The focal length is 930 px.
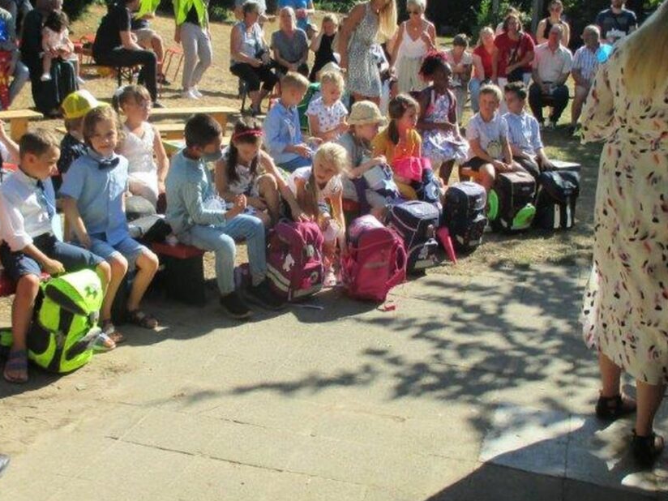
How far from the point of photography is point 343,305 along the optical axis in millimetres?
6390

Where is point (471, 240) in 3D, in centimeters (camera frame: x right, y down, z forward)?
(115, -9, 782)

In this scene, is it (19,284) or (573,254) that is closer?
(19,284)

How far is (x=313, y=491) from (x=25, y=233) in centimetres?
226

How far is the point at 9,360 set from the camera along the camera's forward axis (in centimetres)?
490

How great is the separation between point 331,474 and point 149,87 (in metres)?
8.44

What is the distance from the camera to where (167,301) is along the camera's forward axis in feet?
20.5

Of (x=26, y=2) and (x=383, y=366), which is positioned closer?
(x=383, y=366)

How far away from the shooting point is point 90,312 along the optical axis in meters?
4.98

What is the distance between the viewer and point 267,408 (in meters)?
4.70

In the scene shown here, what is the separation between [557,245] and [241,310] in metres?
3.33

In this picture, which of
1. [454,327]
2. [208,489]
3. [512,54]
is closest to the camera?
[208,489]

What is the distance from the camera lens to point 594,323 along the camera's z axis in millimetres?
4484

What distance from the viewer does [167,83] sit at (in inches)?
565

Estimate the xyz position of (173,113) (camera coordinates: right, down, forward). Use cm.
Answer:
(-201, -171, 1152)

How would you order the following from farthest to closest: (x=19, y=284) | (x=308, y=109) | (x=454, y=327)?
(x=308, y=109), (x=454, y=327), (x=19, y=284)

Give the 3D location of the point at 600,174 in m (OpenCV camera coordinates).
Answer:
(1.19, -0.34, 4.19)

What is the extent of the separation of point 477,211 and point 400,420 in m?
3.46

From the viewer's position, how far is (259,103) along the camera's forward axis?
39.5ft

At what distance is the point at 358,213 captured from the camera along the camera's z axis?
7.32 m

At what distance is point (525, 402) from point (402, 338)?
110 cm

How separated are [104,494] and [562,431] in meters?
2.21

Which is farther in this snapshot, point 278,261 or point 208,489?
point 278,261
